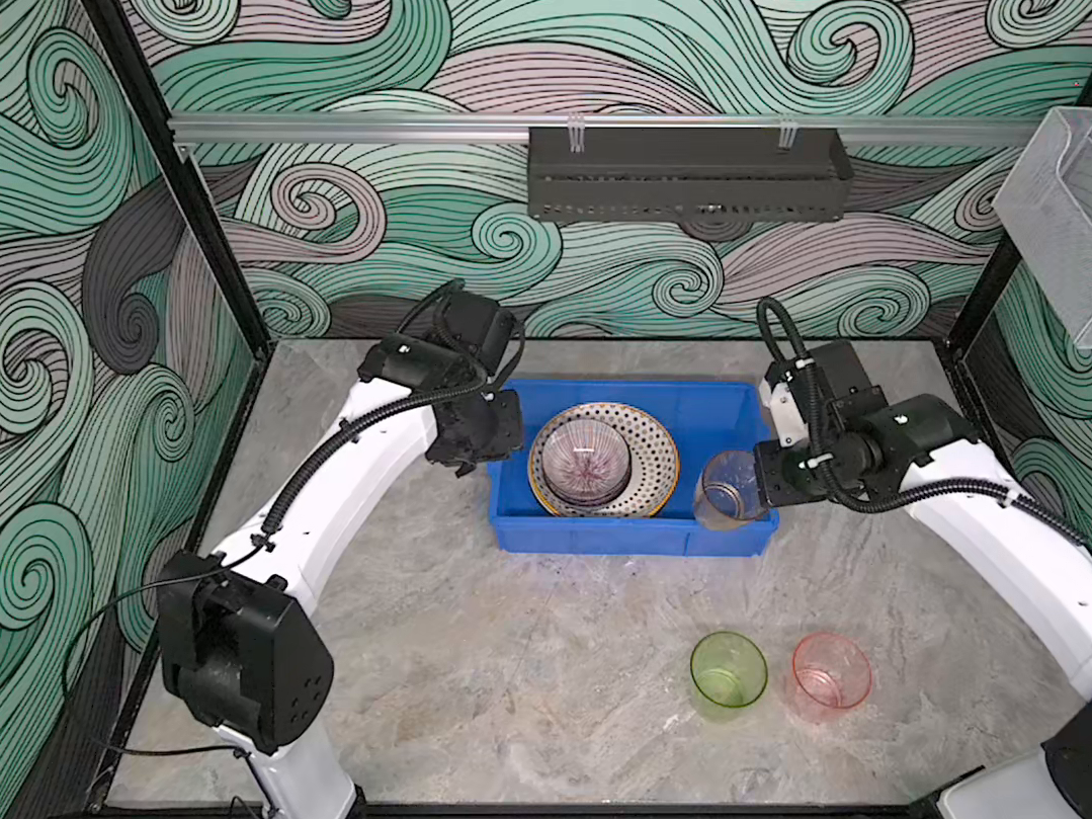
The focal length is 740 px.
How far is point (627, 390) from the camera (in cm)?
106.7
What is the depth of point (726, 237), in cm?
112.9
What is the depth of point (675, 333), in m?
1.27
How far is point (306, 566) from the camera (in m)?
0.47
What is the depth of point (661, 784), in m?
0.80
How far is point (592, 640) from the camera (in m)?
0.91
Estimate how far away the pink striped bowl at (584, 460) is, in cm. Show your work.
Opposite edges: (554, 491), (615, 430)
Actual span ~ 11.3 cm
Span in pixels = sqrt((615 - 554)**2 + (491 - 430)**2) = 86 px
Depth = focal length * actual span / span in pixels = 740 * 11.3 / 86 = 97.2 cm
